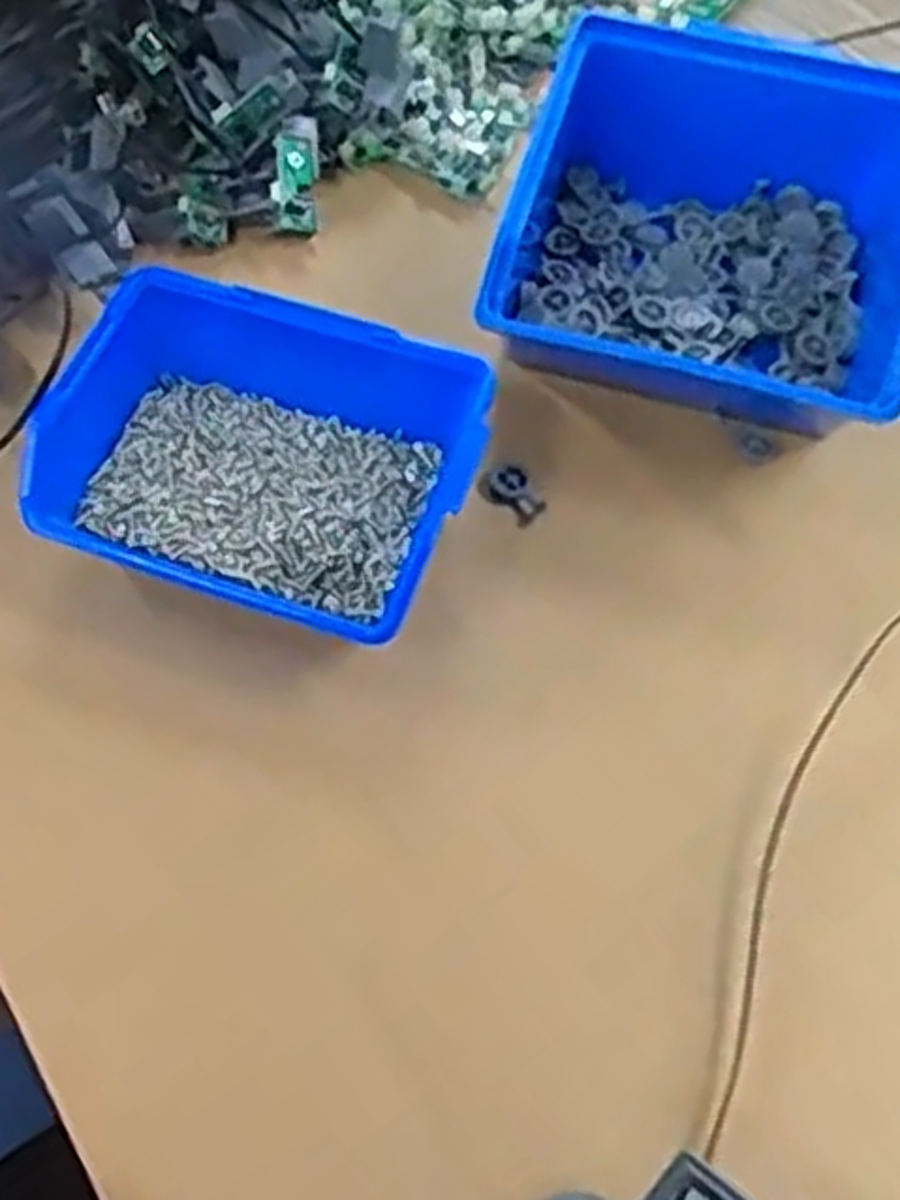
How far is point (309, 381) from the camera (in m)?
0.330
